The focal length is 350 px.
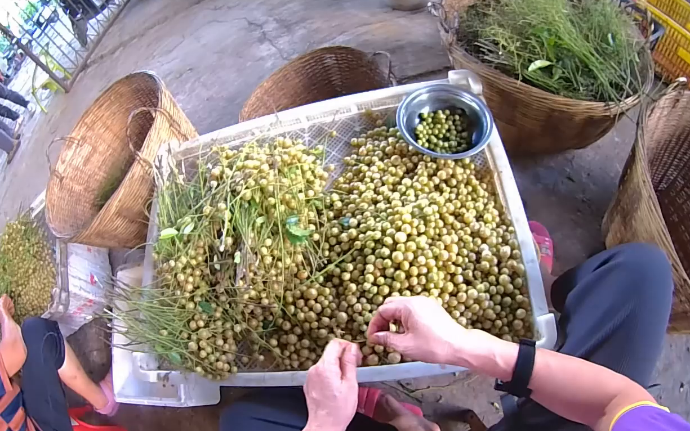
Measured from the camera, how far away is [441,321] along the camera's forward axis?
1.303ft

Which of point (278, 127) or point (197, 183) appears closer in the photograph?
point (197, 183)

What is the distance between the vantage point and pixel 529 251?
0.52 meters

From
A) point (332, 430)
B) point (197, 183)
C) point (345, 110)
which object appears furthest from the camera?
point (345, 110)

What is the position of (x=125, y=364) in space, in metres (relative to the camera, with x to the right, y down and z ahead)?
(-0.688, 0.455, 0.848)

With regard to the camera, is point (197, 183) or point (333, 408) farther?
point (197, 183)

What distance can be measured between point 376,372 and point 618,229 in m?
0.64

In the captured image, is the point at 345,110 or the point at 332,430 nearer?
the point at 332,430

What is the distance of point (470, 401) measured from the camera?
0.72 m

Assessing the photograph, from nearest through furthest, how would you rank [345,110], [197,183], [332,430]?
[332,430] → [197,183] → [345,110]

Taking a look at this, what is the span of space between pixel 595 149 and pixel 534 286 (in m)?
0.72

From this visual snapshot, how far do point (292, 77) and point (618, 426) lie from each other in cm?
124.4

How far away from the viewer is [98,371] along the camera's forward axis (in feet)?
3.22

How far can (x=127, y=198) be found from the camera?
0.77 metres

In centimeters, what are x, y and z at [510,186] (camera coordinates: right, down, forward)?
(29.8, -5.6, 57.6)

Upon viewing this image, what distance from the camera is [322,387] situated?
0.39 metres

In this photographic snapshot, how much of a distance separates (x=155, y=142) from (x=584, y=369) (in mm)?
987

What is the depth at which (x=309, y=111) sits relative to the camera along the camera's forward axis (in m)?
0.78

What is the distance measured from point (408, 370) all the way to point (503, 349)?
0.624ft

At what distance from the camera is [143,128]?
1.19 meters

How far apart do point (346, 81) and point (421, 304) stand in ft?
3.15

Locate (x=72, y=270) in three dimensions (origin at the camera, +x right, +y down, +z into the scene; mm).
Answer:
(-1008, 184, 981)

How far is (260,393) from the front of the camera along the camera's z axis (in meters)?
0.59
